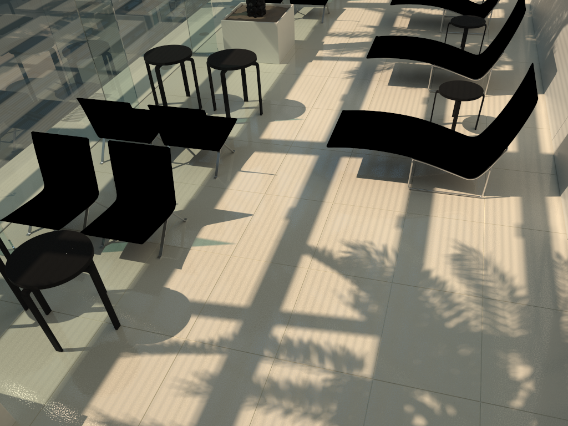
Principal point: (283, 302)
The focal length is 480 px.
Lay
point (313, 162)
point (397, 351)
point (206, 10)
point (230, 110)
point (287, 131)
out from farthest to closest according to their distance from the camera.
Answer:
point (206, 10) → point (230, 110) → point (287, 131) → point (313, 162) → point (397, 351)

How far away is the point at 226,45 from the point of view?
839cm

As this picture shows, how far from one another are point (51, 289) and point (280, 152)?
3.30m

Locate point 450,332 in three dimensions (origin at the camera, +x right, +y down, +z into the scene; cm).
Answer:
(143, 25, 416)

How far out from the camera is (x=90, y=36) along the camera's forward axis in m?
6.13

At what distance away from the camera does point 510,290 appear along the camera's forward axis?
14.7ft

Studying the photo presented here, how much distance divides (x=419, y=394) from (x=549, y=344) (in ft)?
4.08

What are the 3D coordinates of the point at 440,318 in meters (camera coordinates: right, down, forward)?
(1.39, 0.13, 4.28)

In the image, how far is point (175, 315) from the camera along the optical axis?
4.44 meters

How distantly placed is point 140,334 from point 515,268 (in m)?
3.57

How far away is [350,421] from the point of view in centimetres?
363

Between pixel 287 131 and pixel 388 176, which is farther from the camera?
pixel 287 131

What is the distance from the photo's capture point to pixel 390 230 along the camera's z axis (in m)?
5.14

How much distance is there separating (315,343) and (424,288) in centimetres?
121

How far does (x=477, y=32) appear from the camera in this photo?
29.5ft

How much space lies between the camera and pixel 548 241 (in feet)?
16.1

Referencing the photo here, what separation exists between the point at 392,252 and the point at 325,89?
395 cm

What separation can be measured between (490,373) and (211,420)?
7.32ft

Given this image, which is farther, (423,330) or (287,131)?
(287,131)

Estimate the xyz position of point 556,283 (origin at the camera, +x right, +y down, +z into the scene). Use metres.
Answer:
(2.54, -0.18, 4.51)

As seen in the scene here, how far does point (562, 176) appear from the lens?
553 centimetres

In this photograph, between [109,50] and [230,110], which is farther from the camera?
[230,110]

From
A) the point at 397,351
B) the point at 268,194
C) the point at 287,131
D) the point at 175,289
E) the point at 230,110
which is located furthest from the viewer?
the point at 230,110
